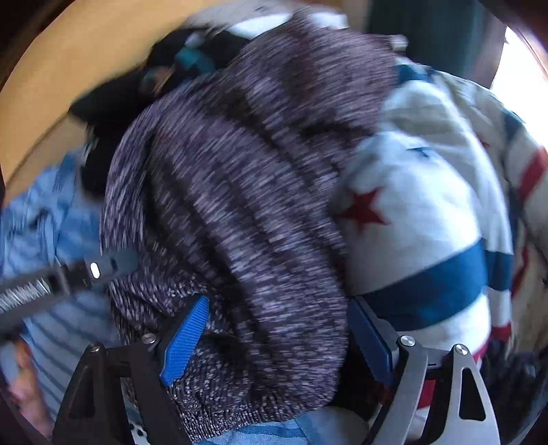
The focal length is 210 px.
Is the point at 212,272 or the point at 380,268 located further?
the point at 380,268

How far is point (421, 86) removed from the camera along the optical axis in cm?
15.1

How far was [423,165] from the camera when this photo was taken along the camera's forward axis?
141mm

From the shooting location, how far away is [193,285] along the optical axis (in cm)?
11.5

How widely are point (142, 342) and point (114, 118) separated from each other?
28.3cm

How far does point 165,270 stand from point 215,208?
52 mm

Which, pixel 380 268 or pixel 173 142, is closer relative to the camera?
pixel 173 142

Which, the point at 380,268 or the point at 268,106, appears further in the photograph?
the point at 380,268

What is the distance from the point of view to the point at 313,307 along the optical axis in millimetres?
122

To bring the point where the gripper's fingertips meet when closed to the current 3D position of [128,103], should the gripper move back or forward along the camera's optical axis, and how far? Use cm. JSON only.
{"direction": "forward", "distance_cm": 4.4}

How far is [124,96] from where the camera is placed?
0.545 feet

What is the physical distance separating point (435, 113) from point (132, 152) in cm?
28.5

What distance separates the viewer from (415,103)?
15.5cm

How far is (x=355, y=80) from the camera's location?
0.105m

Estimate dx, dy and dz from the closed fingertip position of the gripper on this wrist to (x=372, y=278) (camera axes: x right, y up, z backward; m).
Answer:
(0.080, 0.000, -0.030)

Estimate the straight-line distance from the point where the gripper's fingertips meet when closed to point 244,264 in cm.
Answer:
3.5

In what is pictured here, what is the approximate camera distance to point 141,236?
0.383ft

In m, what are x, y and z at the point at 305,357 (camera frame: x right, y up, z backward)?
(0.020, -0.080, -0.120)

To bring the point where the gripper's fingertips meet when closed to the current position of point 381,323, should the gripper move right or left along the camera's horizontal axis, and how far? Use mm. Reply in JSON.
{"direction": "right", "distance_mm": 51}

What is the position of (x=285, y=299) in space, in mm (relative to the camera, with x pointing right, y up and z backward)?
(6, -37, -115)

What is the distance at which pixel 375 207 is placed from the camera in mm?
156

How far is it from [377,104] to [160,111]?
159 millimetres

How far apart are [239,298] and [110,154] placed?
0.285 metres

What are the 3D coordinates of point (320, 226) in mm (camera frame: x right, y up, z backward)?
(28, 5, -126)

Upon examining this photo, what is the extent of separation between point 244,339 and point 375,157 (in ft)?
0.560
